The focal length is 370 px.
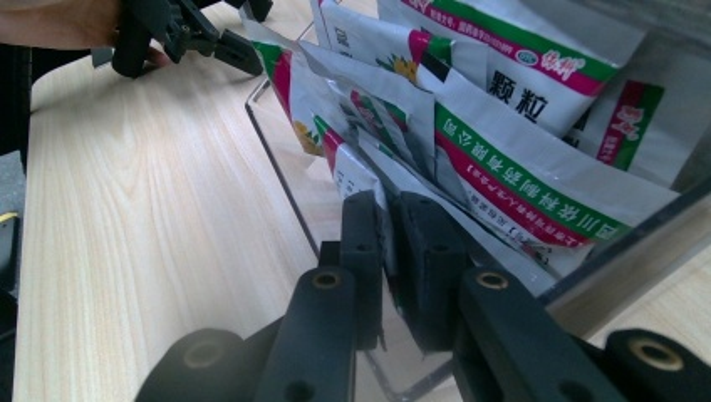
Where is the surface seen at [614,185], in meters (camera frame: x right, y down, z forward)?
(0.055, -0.003, 0.077)

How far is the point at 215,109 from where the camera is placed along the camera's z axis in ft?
0.92

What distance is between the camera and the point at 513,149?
0.08m

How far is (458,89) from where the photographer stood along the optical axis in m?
0.09

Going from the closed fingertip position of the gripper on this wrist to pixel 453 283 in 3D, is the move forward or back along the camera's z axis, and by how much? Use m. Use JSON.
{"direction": "back", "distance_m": 0.038}

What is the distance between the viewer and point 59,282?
0.21 metres

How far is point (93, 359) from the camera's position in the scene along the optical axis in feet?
0.58

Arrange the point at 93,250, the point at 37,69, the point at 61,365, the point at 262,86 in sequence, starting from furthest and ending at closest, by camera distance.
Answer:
the point at 37,69
the point at 262,86
the point at 93,250
the point at 61,365

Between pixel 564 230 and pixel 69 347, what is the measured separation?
0.741 ft

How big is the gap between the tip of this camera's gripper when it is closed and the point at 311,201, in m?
0.10

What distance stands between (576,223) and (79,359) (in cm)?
22.1

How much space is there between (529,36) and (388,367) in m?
0.13

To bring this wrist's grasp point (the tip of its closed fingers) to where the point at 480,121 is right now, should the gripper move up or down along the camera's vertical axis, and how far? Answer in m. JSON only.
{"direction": "up", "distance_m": 0.025}

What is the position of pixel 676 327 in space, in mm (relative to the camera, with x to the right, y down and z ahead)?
(128, 50, 144)

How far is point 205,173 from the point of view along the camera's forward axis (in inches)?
9.47

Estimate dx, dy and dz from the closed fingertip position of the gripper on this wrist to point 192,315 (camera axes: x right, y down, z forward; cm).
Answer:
(-9.0, 5.1, 6.9)

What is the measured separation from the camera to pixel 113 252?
8.43 inches

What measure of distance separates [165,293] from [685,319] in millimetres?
237

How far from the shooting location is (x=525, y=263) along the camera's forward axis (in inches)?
3.31

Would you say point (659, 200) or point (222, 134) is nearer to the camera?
point (659, 200)

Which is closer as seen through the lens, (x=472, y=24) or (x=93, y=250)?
(x=472, y=24)

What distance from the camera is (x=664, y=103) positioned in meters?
0.07

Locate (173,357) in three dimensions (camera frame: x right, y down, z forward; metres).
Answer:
(-0.028, 0.024, 0.056)

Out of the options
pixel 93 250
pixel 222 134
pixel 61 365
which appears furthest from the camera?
pixel 222 134

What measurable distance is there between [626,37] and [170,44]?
0.893 ft

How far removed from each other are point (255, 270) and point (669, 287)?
189 mm

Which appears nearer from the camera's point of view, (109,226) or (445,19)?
(445,19)
